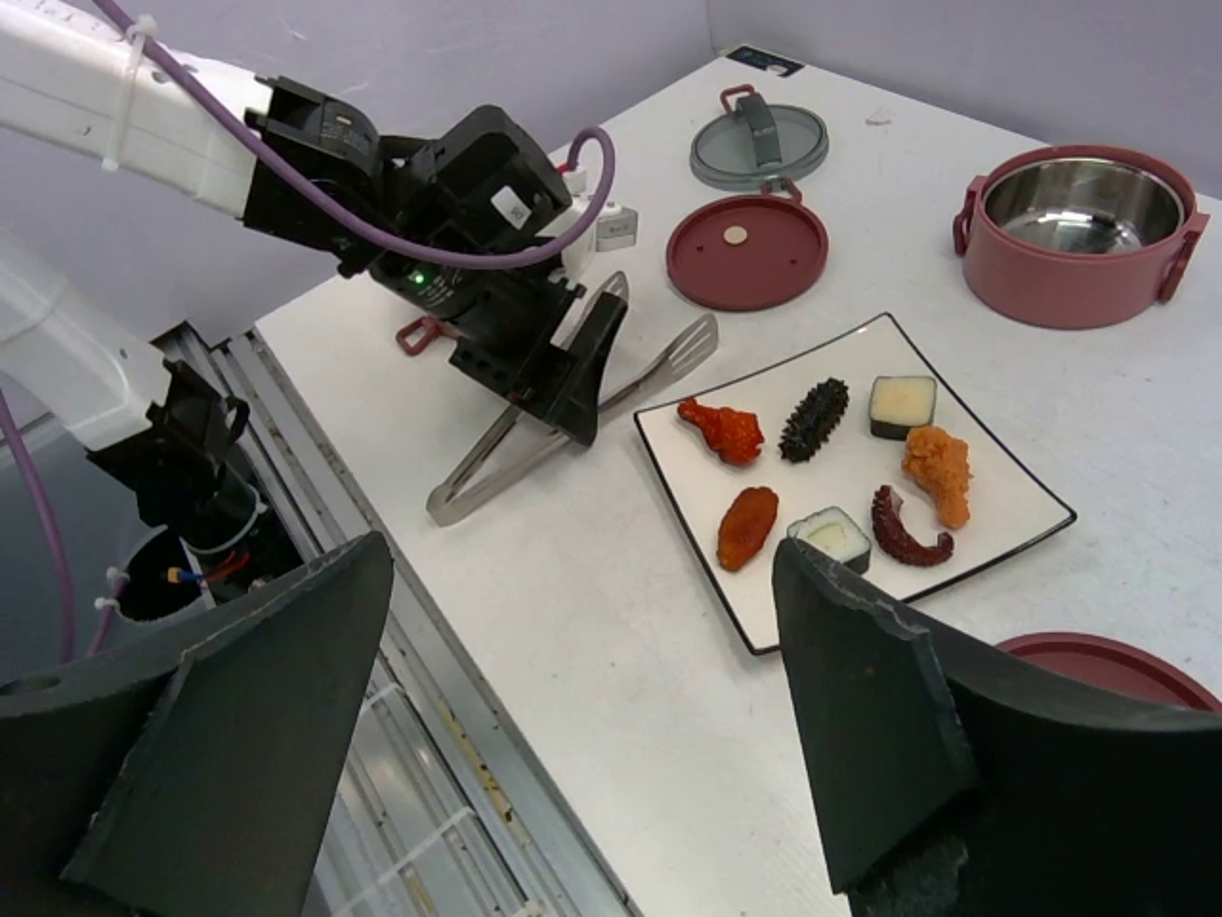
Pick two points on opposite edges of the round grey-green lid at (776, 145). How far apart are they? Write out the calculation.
Physical size: about 14.2 cm
Edges: (689, 158), (827, 138)
Size in the image = sqrt((827 - 689)^2 + (158 - 138)^2) = 139 px
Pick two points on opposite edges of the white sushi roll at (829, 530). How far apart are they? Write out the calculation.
Physical size: about 4.3 cm
Edges: (807, 518), (870, 553)
Size in the image = sqrt((870 - 807)^2 + (553 - 518)^2) = 72 px
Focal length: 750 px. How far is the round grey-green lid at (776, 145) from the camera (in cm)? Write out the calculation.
Distance from the camera = focal length * physical size / size in the image = 750 * 14.2 / 139 = 76.6 cm
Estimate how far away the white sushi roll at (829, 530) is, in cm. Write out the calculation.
Distance from the camera = focal length * physical size / size in the image = 750 * 4.3 / 72 = 44.8 cm
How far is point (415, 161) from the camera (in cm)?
39.9
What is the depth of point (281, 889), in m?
0.10
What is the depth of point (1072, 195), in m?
0.60
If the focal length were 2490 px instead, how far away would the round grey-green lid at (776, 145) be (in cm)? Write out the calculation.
Distance from the camera = focal length * physical size / size in the image = 2490 * 14.2 / 139 = 254.4 cm
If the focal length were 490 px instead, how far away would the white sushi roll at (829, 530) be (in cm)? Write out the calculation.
Distance from the camera = focal length * physical size / size in the image = 490 * 4.3 / 72 = 29.3 cm
